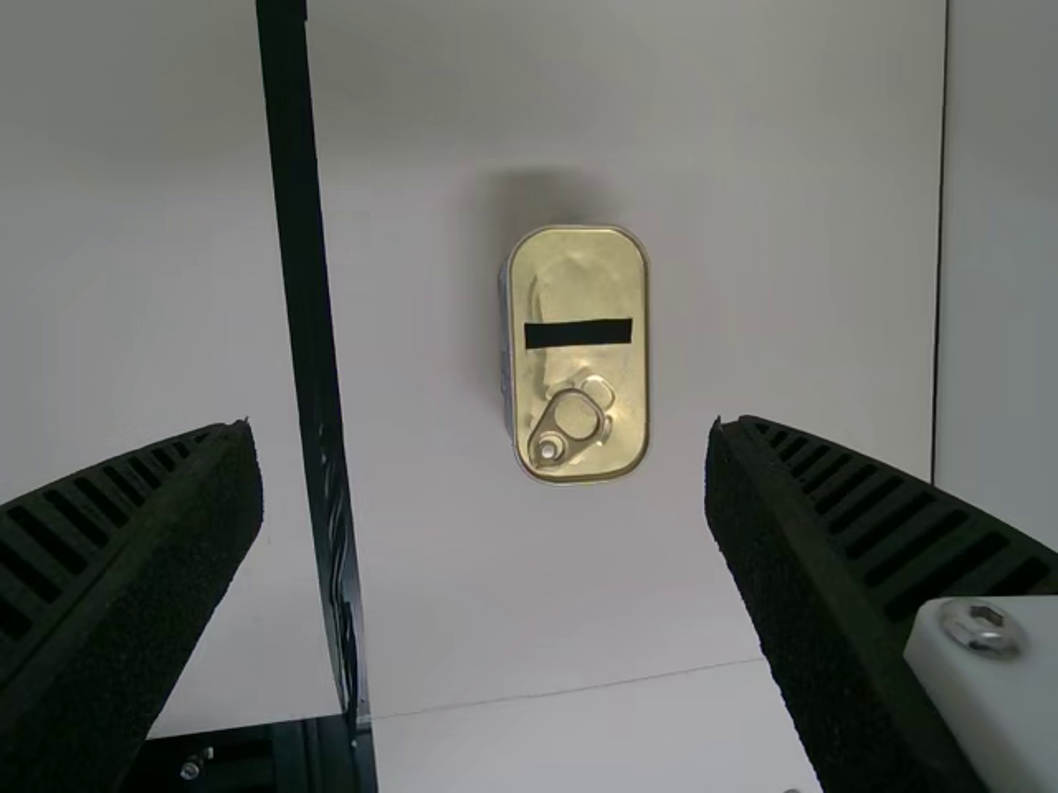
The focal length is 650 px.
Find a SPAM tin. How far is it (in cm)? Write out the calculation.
Pixel: (577, 291)
Endpoints: (574, 227), (577, 481)
Size in the image = √((577 - 574)² + (481 - 227)²) = 254 px
True size ≈ 10.0 cm
Depth = focal length × true size / size in the image = 650 × 10.0 / 254 = 25.6 cm
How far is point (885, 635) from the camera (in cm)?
6.6
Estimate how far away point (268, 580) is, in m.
0.290
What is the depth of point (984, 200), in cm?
30.6
